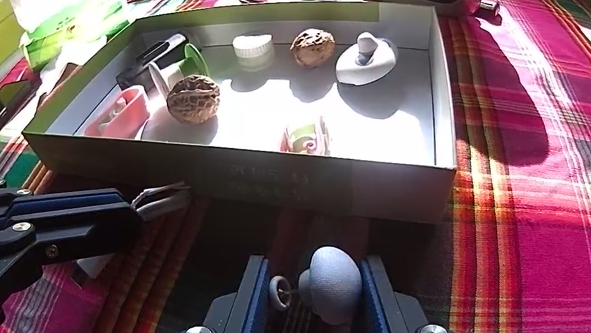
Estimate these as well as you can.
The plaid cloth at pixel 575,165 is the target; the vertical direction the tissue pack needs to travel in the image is down.
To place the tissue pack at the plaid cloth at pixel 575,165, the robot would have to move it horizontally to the right in the image.
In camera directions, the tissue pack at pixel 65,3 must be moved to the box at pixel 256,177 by 265 mm right, 204 mm down and 163 mm back.
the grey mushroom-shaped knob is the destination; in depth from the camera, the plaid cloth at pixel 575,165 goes closer
